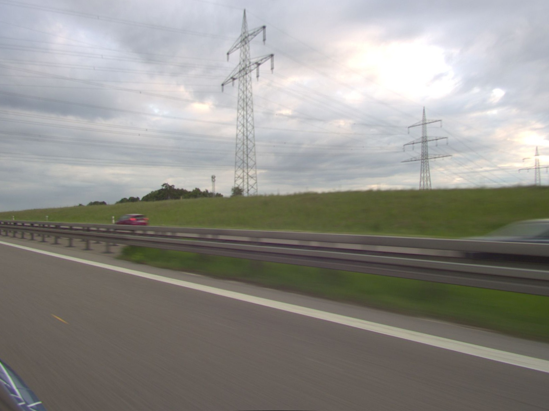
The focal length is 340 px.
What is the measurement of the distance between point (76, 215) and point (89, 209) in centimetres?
548

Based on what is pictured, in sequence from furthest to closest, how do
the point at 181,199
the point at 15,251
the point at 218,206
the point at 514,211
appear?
1. the point at 181,199
2. the point at 218,206
3. the point at 514,211
4. the point at 15,251

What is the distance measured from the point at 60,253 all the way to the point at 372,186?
31.6 meters

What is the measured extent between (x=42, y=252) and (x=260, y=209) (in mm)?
27003

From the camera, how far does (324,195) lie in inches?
1553

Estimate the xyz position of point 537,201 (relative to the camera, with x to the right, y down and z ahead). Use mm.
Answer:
(17931, -289, 23115)

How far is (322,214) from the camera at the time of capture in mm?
31008

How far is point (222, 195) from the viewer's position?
5591 centimetres

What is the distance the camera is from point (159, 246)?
33.5ft

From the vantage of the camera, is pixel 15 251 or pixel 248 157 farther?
pixel 248 157

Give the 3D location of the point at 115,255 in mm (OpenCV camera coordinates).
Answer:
(-5688, 1749, 12330)

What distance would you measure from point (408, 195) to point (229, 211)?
20.2 m

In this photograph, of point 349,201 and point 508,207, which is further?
point 349,201

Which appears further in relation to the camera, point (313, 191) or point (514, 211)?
point (313, 191)

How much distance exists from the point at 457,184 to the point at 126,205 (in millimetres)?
59105

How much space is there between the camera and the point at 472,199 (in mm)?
26744

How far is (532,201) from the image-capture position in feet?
77.5

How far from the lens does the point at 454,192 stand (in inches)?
1152

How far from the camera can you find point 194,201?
55297mm

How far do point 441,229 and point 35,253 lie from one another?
71.7 ft

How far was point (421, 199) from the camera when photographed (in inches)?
1159

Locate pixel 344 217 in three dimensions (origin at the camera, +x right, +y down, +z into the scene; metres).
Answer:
(6.04, 1.02, 29.58)

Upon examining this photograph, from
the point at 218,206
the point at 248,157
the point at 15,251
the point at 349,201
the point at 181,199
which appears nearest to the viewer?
the point at 15,251
